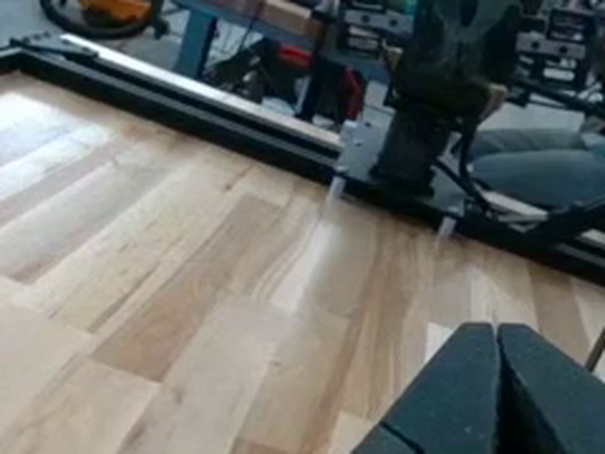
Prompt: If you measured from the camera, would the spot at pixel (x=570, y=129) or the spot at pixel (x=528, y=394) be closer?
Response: the spot at pixel (x=528, y=394)

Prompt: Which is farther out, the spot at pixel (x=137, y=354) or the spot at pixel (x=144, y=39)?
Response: the spot at pixel (x=144, y=39)

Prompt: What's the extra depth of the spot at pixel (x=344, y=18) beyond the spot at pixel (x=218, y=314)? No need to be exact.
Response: 9 centimeters

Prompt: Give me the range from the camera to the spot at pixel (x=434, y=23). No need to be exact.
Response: 58 centimeters

